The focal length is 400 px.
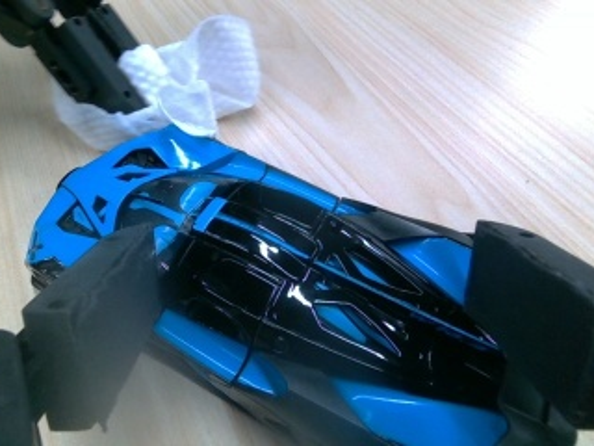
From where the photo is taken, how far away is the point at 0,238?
137 mm

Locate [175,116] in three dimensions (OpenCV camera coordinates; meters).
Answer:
(-0.044, -0.039, 0.144)

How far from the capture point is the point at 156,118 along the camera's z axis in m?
0.143

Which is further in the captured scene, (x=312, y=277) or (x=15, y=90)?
(x=15, y=90)

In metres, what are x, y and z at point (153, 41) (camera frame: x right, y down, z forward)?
(-0.077, -0.097, 0.211)

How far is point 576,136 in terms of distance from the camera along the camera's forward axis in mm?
179

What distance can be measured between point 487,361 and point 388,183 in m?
0.082

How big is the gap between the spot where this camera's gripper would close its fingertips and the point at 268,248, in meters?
0.018

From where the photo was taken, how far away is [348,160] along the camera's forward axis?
16.5 cm

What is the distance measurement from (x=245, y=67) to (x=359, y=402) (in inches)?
5.20

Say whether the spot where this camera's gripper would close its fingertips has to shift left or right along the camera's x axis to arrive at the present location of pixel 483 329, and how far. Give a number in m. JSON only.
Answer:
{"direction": "right", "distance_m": 0.040}

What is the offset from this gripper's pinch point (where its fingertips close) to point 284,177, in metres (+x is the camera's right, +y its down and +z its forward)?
(-0.007, -0.021, 0.014)

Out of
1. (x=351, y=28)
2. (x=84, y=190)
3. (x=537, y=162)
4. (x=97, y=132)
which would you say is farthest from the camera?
(x=351, y=28)

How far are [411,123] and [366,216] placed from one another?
83 mm

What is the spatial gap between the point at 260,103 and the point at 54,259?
0.116 metres

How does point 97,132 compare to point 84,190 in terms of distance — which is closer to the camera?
point 84,190

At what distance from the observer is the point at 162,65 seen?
0.476 feet

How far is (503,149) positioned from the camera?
17.2cm

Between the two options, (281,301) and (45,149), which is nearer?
(281,301)

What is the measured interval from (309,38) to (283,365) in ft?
0.598

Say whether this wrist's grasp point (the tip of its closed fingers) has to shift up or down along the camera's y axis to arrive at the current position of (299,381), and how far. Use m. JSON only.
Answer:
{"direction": "down", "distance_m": 0.029}

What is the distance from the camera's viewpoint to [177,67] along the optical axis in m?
0.151

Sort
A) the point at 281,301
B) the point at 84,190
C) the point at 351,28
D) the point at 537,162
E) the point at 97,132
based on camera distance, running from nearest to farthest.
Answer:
1. the point at 281,301
2. the point at 84,190
3. the point at 97,132
4. the point at 537,162
5. the point at 351,28

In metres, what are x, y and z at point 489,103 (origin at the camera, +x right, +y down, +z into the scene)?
(0.088, -0.055, 0.190)

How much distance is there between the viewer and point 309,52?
8.23 inches

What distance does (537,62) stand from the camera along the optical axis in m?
0.211

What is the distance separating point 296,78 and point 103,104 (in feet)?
0.305
